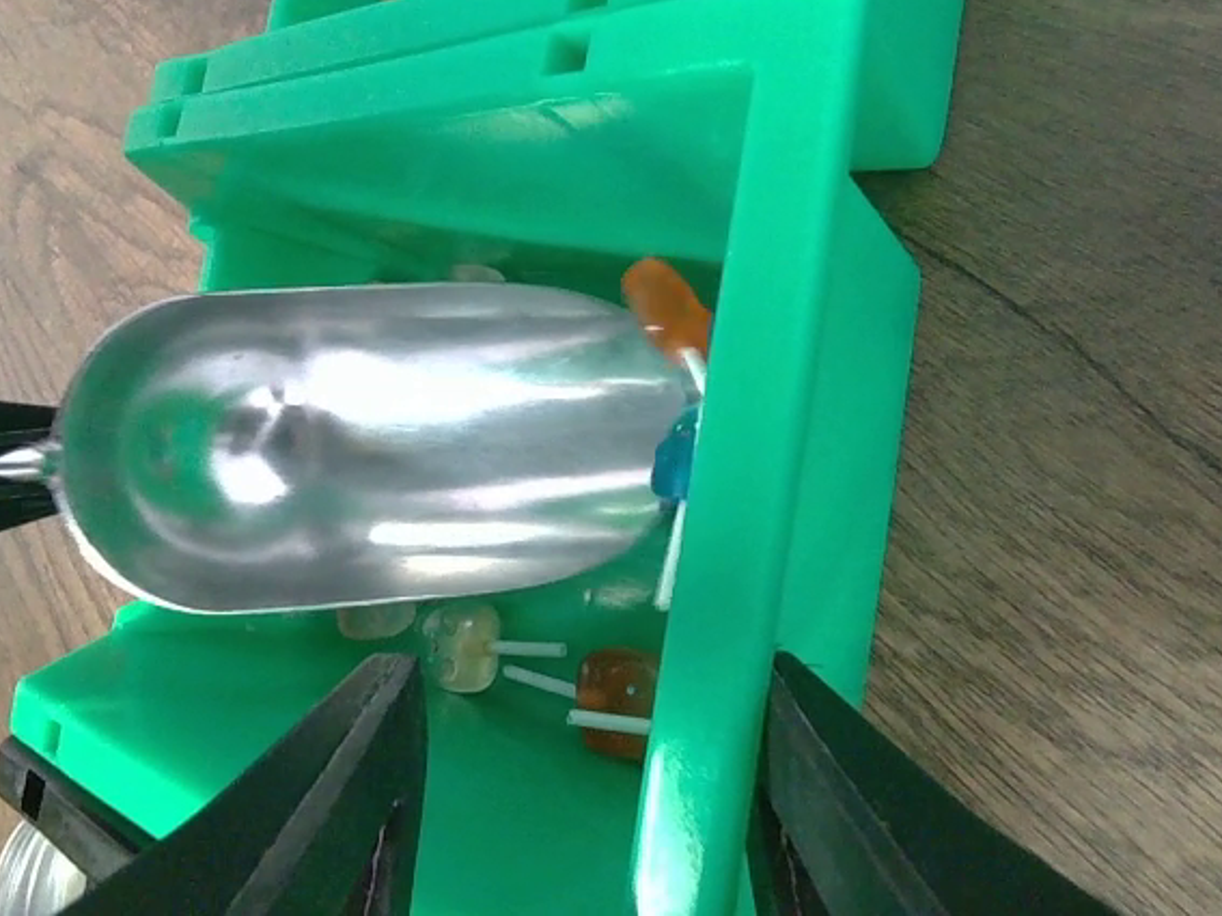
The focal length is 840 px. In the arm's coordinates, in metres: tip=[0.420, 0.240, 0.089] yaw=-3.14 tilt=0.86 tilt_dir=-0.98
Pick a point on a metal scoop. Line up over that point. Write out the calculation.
Metal scoop: at (326, 447)
Spot straight below the gripper: (792, 665)
Error right in the image ≈ -0.060 m
Error up in the image ≈ 0.037 m
Image right, in the arm's axes = (cos(yaw), sin(yaw)) = (cos(-3.14), sin(-3.14)) = (-1.000, -0.002)
Image up, in the arm's axes = (-sin(yaw), cos(yaw)) = (0.002, -1.000)
Move = error right * image right + error up * image up = -0.060 * (-1.000, -0.002) + 0.037 * (0.002, -1.000) = (0.060, -0.037) m
New position = tip + move = (0.420, 0.240) + (0.060, -0.037) = (0.480, 0.203) m
Distance to move = sqrt(0.060^2 + (-0.037)^2) = 0.070 m
Lined up before moving (within 0.02 m)? 0.070 >= 0.02, so no
